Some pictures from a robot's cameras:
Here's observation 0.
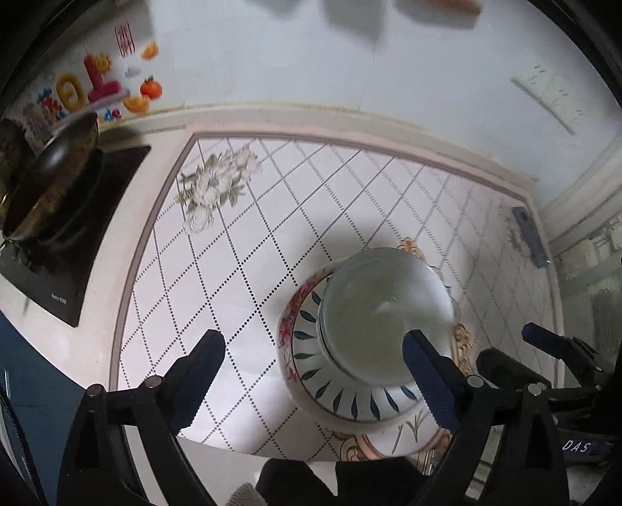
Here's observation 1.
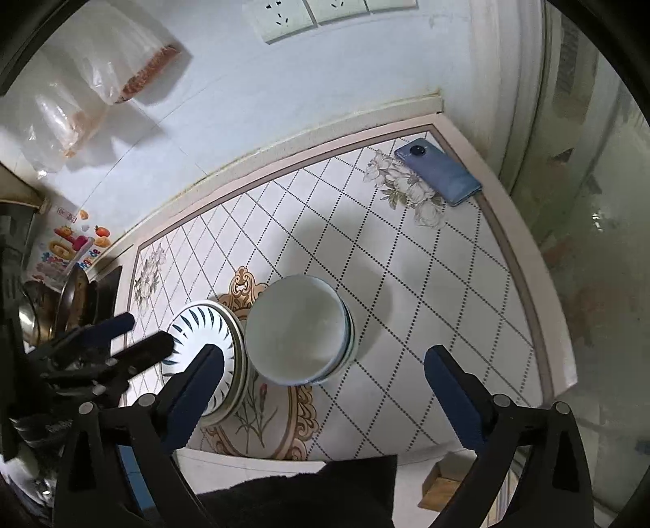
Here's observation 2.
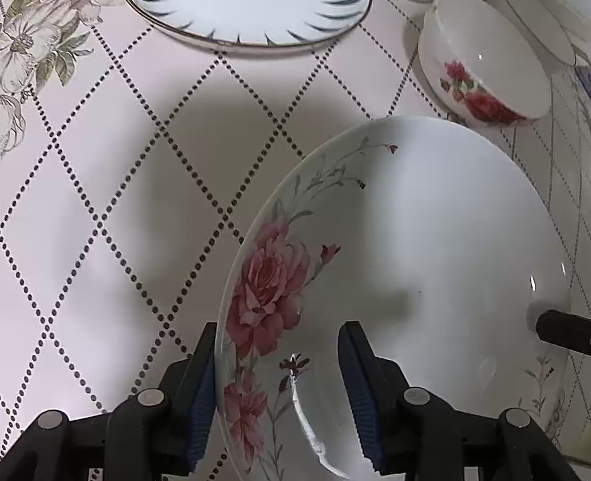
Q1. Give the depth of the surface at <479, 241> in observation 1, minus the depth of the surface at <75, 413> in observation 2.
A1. 0.168 m

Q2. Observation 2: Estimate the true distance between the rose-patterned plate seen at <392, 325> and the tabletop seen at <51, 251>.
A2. approx. 0.176 m

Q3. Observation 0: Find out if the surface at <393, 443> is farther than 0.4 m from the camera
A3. no

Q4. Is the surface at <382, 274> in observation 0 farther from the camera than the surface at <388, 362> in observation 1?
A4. no

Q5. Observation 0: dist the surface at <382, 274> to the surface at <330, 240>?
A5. approx. 0.148 m

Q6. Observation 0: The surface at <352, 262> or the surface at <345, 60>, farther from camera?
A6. the surface at <345, 60>

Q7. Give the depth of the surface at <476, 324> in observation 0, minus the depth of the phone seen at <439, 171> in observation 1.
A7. -0.060 m

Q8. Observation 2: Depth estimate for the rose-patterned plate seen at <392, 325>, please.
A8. approx. 0.158 m

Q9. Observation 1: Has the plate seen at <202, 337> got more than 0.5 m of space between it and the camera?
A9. no

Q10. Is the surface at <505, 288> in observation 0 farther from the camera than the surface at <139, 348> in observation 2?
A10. yes

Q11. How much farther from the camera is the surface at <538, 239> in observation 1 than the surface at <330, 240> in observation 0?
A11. 0.063 m

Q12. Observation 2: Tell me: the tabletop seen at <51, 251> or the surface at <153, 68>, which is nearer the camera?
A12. the tabletop seen at <51, 251>

